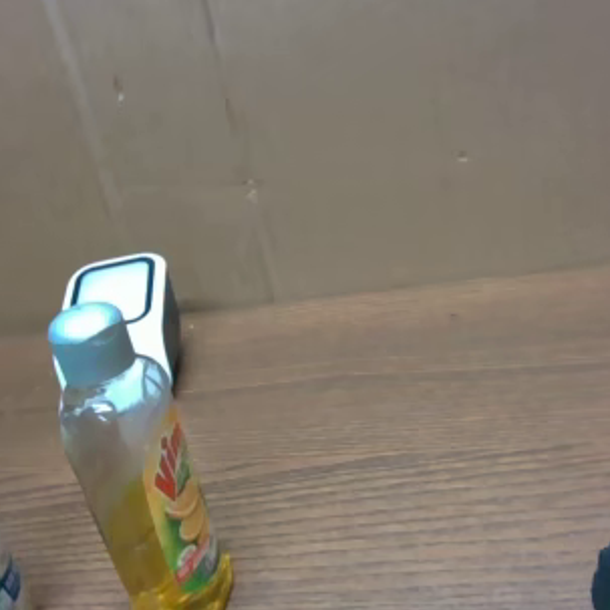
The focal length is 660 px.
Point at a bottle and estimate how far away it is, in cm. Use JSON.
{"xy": [121, 431], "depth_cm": 26.2}
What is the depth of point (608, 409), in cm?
40.1
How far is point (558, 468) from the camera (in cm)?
36.4
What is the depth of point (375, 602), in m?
0.309
